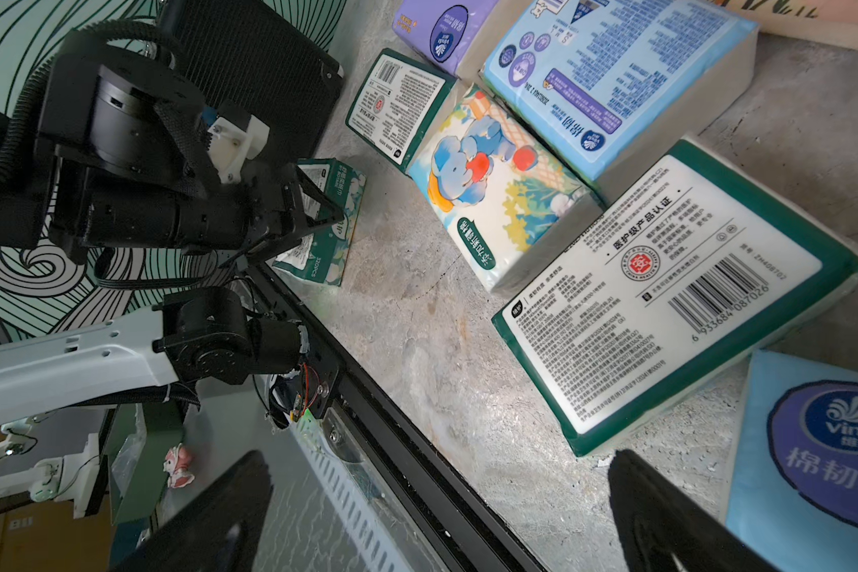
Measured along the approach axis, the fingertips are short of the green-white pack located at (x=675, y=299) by 83 millimetres.
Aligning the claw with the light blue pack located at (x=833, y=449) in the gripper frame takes 149 millimetres to the right and 24 millimetres down.
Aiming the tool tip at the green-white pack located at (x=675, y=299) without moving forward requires 117 millimetres to the right and 3 millimetres up.
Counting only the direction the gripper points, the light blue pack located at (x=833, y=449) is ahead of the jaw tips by 26 millimetres.
